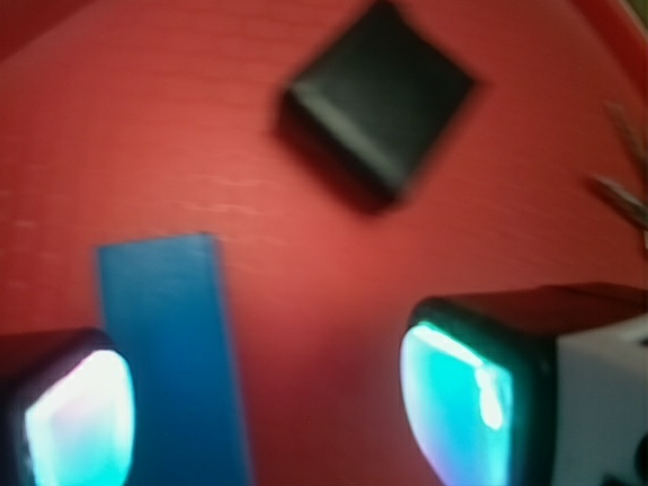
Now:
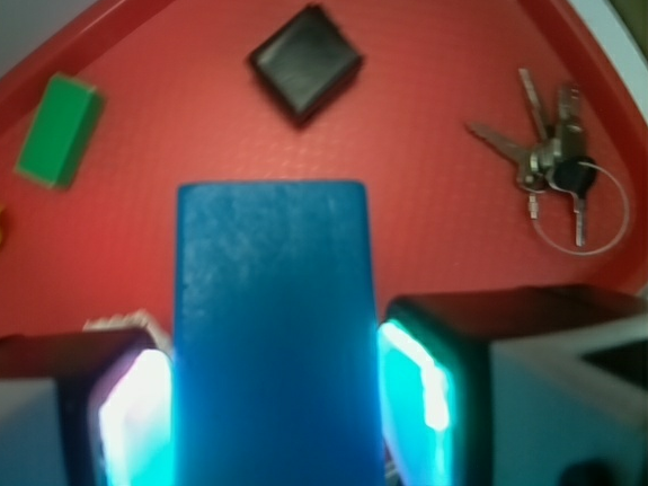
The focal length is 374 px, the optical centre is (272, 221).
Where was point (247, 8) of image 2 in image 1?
[241, 8]
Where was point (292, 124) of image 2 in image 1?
[348, 201]
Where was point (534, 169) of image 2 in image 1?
out of view
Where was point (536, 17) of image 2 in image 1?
[606, 37]
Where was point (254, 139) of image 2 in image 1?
[286, 234]
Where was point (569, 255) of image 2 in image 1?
out of view
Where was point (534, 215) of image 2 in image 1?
out of view
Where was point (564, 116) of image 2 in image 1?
out of view
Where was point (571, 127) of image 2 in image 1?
out of view
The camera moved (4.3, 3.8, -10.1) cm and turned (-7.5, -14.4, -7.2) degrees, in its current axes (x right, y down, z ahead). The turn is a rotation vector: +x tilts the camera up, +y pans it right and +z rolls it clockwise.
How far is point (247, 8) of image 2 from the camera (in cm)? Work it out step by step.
In image 1: (241, 8)
Lens distortion: small
Corrected for the turn = (241, 8) rotated by (7.5, 14.4, 7.2) degrees = (371, -64)
Disparity in x = 371 - 247 = 124 px
Pixels from centre = 371 - 272 = 99 px
Depth = (focal length * move right - pixels from centre * move ahead) / disparity = (374 * 4.3 - 99 * (-10.1)) / 124 = (1608.2 - (-999.9)) / 124 = 2608.1 / 124 = 21.0 cm
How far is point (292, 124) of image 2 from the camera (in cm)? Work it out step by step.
In image 1: (348, 201)
Lens distortion: small
Corrected for the turn = (348, 201) rotated by (7.5, 14.4, 7.2) degrees = (461, 164)
Disparity in x = 461 - 292 = 169 px
Pixels from centre = 461 - 272 = 189 px
Depth = (focal length * move right - pixels from centre * move ahead) / disparity = (374 * 4.3 - 189 * (-10.1)) / 169 = (1608.2 - (-1908.9)) / 169 = 3517.1 / 169 = 20.8 cm
